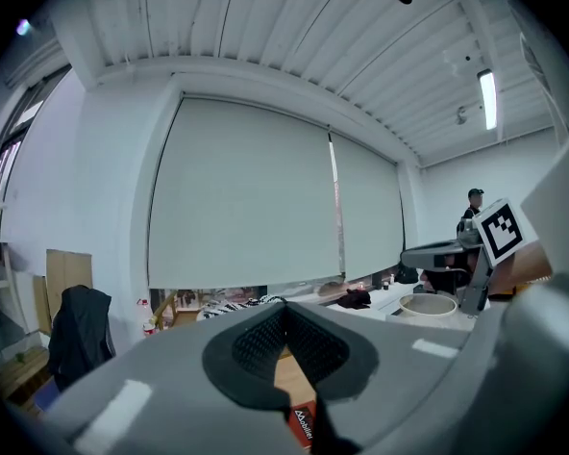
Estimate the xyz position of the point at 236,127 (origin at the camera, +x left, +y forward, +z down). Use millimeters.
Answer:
(439, 1162, -934)

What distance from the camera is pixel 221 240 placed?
3.368 ft

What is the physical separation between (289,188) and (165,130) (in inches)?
48.05

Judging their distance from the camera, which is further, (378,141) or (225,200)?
(378,141)

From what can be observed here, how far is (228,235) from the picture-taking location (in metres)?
1.050

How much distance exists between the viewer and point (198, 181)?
1000mm

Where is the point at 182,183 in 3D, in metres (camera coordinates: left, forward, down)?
(0.779, 0.948, -0.343)

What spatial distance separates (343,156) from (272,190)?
1118 millimetres

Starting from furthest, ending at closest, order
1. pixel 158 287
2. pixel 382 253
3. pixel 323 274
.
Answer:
pixel 382 253 > pixel 323 274 > pixel 158 287

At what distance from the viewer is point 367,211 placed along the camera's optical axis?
1725 millimetres

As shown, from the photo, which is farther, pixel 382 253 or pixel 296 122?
pixel 382 253

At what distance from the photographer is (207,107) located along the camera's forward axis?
106.3 centimetres

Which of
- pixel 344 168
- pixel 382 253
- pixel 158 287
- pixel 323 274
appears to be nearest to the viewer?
pixel 158 287

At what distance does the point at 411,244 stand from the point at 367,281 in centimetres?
116.7

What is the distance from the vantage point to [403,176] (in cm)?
220.2

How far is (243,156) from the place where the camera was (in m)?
1.160

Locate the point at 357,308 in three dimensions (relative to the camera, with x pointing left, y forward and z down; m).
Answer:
(-0.743, 1.267, 0.822)

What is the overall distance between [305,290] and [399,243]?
6.237 feet

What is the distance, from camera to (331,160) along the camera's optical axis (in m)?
1.563

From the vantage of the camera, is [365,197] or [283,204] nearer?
[283,204]

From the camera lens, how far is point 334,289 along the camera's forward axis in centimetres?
161.5

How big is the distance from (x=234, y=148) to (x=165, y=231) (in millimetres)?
866

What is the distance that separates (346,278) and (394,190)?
1.906 metres
